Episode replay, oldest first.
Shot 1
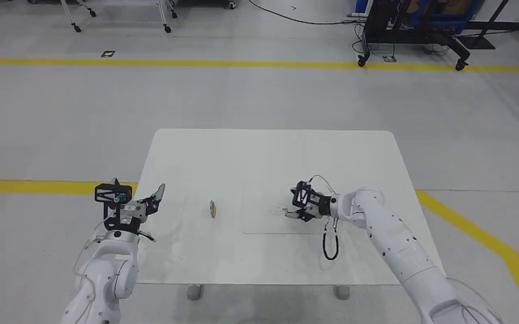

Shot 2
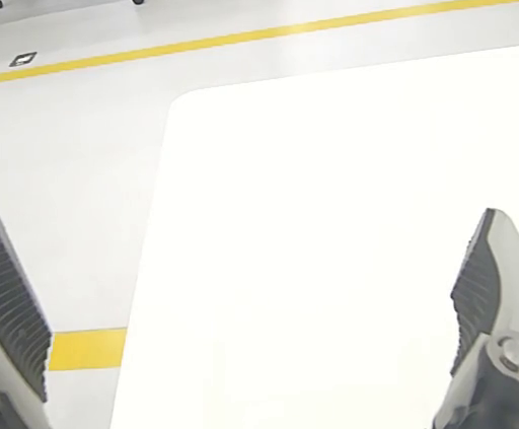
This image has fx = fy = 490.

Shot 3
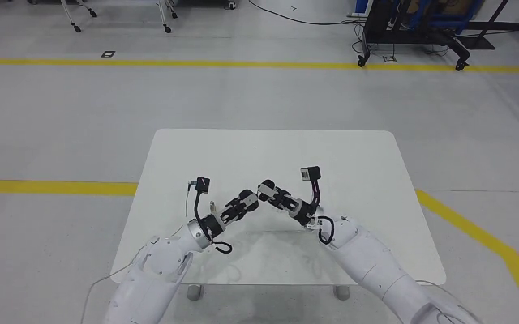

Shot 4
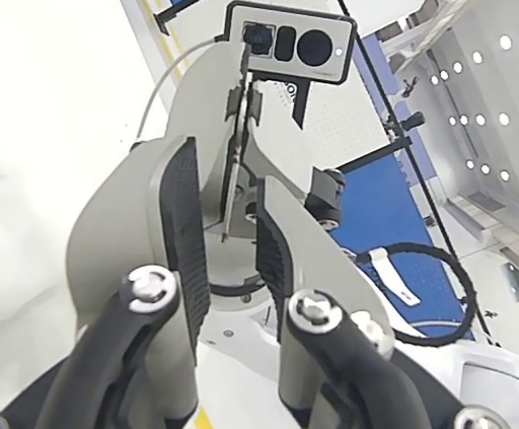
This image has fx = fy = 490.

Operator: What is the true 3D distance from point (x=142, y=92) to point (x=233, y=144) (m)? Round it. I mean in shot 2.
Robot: 1.5 m
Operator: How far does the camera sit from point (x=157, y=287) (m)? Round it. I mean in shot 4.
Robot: 0.1 m
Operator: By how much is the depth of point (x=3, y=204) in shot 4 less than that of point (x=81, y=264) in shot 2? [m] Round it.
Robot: 1.0 m
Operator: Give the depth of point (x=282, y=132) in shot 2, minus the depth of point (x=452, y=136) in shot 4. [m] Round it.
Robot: -6.4 m
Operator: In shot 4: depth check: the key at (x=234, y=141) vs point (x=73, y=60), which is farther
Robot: Point (x=73, y=60)
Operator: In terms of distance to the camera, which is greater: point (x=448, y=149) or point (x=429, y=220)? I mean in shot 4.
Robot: Point (x=448, y=149)
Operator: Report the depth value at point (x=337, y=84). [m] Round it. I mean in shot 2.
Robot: 0.5 m
